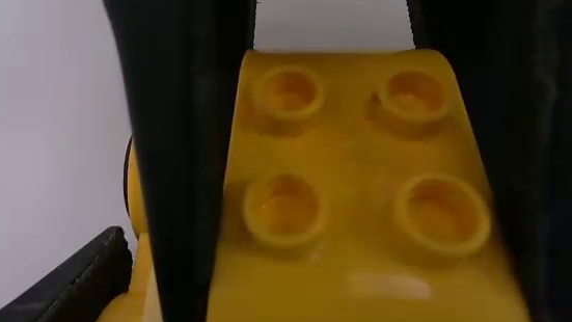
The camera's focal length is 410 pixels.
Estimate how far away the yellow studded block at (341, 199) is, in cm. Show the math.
Physical size ~ 3.2 cm
Edge pixels: (224, 199), (491, 199)
Size in the image = 491 - 224 = 267 px
Distance from the camera = focal length * physical size / size in the image = 410 * 3.2 / 267 = 4.9 cm
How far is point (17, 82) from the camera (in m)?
0.155
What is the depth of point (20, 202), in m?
0.123
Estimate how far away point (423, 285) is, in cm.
4.5
